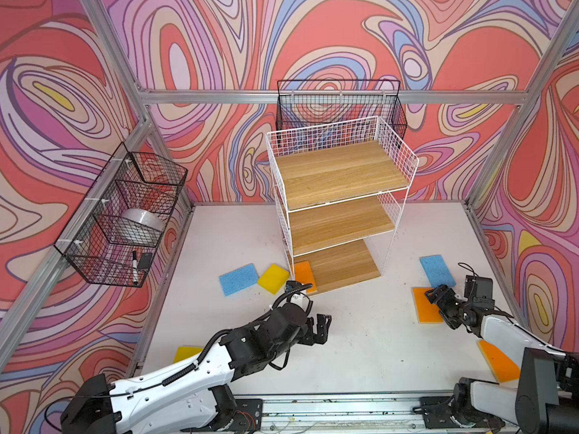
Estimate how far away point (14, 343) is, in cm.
51.2
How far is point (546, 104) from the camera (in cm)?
88.4
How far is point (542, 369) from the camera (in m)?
0.44
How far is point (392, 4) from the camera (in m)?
0.79
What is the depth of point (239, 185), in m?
1.21
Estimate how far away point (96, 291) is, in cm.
75.2
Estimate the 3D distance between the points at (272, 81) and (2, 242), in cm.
74.2
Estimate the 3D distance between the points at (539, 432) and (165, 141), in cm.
120.7
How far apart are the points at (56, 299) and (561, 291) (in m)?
1.25
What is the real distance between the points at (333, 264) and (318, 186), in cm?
40.6
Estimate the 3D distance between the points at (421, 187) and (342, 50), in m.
0.62
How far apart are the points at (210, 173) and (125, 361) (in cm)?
68.5
